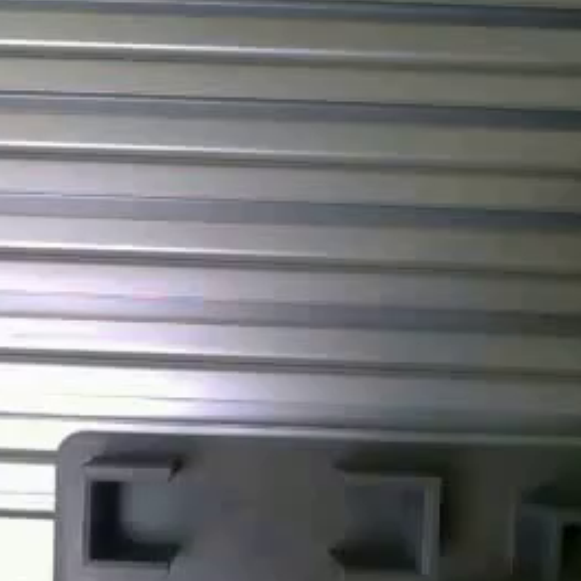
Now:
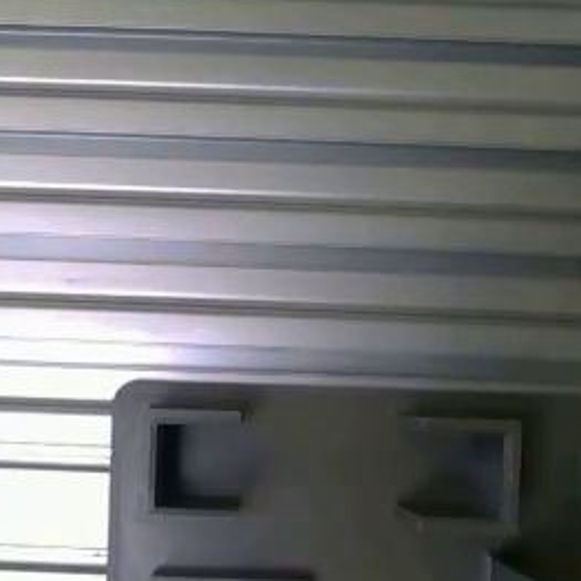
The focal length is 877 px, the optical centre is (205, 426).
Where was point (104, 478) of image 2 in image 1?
[51, 525]
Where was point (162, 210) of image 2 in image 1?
[104, 268]
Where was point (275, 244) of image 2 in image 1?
[213, 300]
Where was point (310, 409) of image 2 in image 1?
[246, 460]
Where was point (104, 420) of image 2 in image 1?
[51, 470]
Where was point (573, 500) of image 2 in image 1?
[500, 547]
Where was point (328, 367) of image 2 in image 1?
[264, 419]
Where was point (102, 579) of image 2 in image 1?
out of view
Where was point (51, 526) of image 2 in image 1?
[0, 571]
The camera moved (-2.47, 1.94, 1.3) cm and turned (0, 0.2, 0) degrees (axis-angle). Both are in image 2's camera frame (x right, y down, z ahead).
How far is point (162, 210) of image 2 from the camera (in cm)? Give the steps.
Same point in image 1: (104, 268)
Lens distortion: small
With the camera's turn undone = (104, 268) rotated by (0, -0.2, 0) degrees = (101, 268)
Parallax in x = 101 − 162 = -61 px
Pixels from centre = 101 − 205 = -104 px
Depth = (focal length × move right − pixels from centre × move ahead) ÷ parallax = (877 × (-2.47) − (-104) × 1.3) ÷ (-61) = (-2166.19 − (-135.2)) ÷ (-61) = -2030.99 ÷ (-61) = 33.3 cm
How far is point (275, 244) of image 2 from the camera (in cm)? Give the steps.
Same point in image 1: (213, 300)
Lens distortion: small
With the camera's turn undone = (213, 300) rotated by (0, -0.2, 0) degrees = (210, 300)
Parallax in x = 210 − 275 = -65 px
Pixels from centre = 210 − 205 = 5 px
Depth = (focal length × move right − pixels from centre × move ahead) ÷ parallax = (877 × (-2.47) − 5 × 1.3) ÷ (-65) = (-2166.19 − 6.5) ÷ (-65) = -2172.69 ÷ (-65) = 33.4 cm
